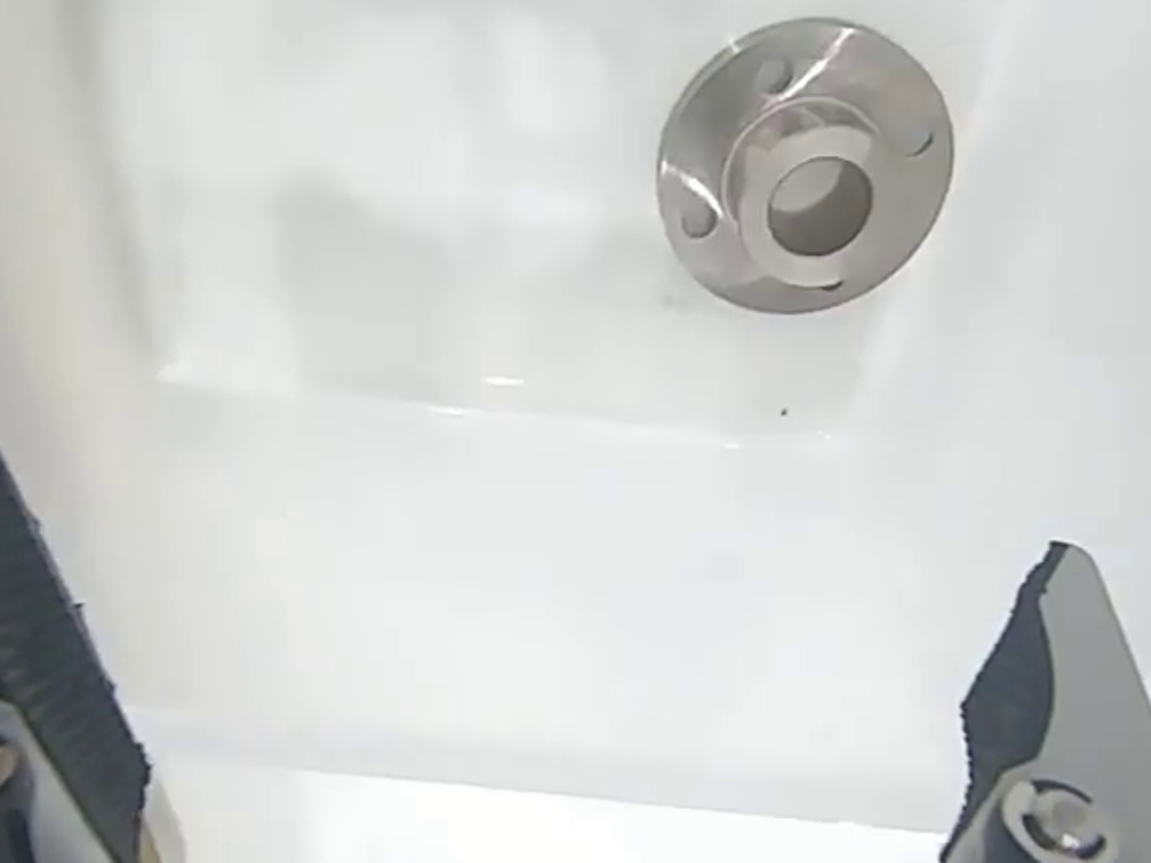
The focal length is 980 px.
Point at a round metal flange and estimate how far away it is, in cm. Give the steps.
Pixel: (802, 169)
Edges: (658, 165), (951, 165)
Size in the image = 951 − 658 = 293 px
True size ≈ 5.4 cm
Depth = focal length × true size ÷ size in the image = 980 × 5.4 ÷ 293 = 18.1 cm
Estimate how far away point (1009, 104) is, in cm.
18.4
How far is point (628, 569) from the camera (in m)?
0.253
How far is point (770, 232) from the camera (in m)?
0.186
